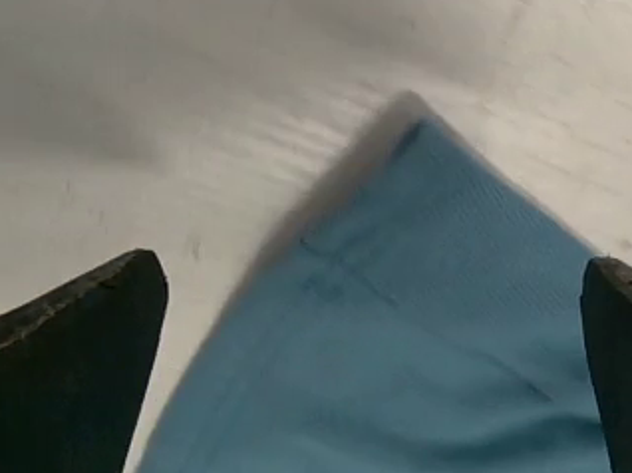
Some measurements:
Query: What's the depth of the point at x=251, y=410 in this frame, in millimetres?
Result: 219
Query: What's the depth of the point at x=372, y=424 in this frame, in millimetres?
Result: 227
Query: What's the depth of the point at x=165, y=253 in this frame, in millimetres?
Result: 188
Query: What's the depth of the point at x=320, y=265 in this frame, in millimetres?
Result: 195
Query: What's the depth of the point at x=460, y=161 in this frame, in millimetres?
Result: 183
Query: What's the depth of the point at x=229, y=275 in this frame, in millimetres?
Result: 193
